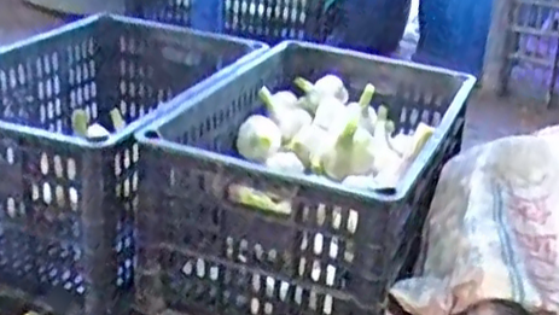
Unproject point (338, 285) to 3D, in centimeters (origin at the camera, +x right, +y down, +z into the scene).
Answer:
(6.4, 13.7, 84.2)

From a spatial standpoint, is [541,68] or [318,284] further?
[541,68]

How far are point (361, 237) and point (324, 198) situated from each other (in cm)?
5.6

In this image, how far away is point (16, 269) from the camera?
37.90 inches

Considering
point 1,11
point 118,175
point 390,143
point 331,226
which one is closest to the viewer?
point 331,226

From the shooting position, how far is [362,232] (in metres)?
0.80

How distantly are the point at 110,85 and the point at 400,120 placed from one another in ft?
1.63

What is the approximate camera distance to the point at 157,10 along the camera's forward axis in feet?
6.04

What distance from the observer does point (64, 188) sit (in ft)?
2.87

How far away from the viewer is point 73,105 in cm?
120.9

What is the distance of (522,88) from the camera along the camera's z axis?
1094 millimetres

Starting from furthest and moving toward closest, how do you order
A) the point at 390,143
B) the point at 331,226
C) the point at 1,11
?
the point at 1,11 → the point at 390,143 → the point at 331,226

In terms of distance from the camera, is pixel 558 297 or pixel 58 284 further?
pixel 58 284

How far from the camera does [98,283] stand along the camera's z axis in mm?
927

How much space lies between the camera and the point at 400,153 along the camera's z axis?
1101mm

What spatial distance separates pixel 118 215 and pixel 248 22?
0.97 m

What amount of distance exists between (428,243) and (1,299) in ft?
1.71

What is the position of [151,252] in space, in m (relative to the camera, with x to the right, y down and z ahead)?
(-0.145, 0.109, 0.917)

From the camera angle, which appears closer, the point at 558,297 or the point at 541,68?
the point at 558,297

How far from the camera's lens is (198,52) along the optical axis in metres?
1.25

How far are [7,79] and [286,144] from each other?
398mm

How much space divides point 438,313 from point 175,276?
302mm

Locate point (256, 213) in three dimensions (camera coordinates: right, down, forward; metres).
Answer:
(-0.024, 0.059, 0.844)
